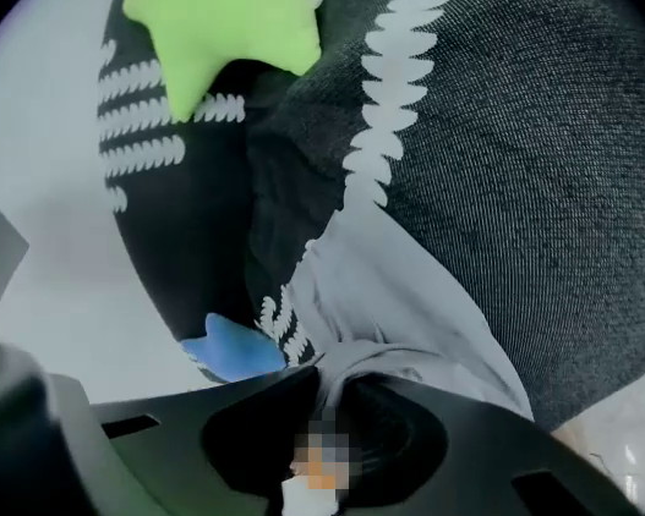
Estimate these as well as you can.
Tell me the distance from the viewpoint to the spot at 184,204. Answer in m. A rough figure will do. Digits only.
0.30
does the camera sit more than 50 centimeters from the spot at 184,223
No.
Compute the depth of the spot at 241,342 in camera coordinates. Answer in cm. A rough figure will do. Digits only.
42
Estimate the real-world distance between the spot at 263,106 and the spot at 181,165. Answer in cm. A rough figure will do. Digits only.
18
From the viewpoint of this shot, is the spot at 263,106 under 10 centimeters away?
No.
